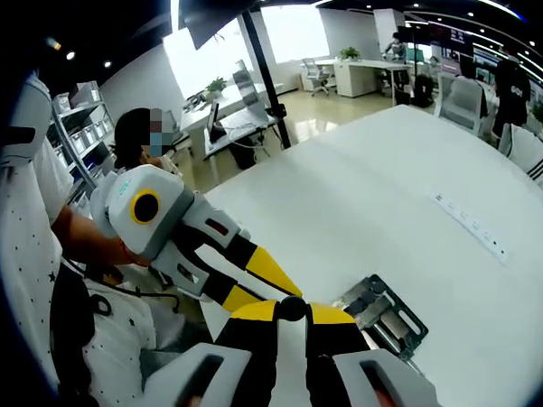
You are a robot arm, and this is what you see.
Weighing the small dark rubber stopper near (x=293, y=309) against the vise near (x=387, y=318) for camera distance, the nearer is the small dark rubber stopper.
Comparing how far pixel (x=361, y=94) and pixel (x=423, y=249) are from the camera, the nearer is pixel (x=423, y=249).
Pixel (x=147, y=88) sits 109.5in from the camera.
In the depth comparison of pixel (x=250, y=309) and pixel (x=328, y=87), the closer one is pixel (x=250, y=309).
